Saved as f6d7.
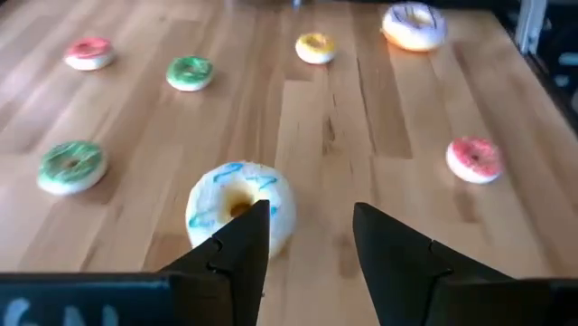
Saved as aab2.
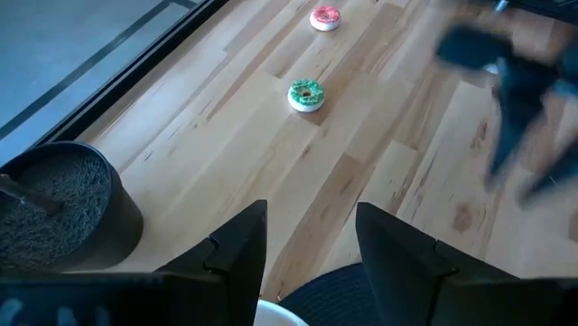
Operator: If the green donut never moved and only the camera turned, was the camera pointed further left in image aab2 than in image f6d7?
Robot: yes
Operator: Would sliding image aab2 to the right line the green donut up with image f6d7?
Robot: no
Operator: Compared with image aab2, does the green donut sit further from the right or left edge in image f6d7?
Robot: right
